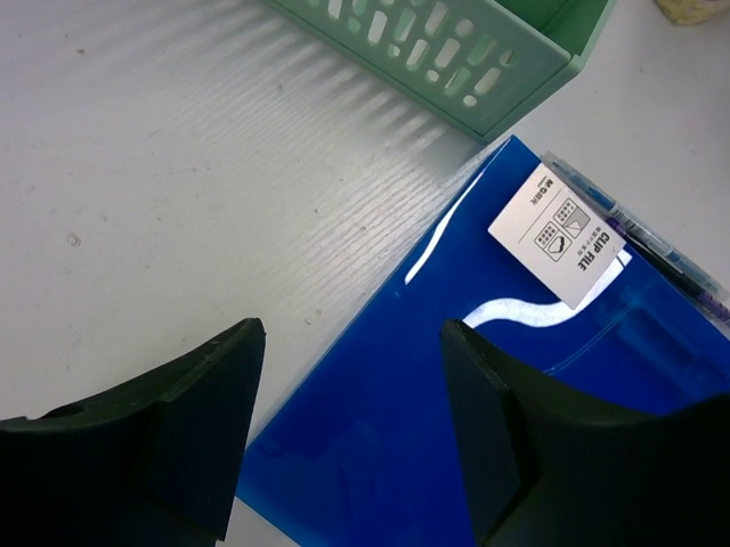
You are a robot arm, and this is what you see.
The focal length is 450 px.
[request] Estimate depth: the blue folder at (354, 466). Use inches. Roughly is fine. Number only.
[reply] 9
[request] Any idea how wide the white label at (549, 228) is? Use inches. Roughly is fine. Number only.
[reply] 3
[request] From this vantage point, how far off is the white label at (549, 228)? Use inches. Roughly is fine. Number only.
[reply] 10
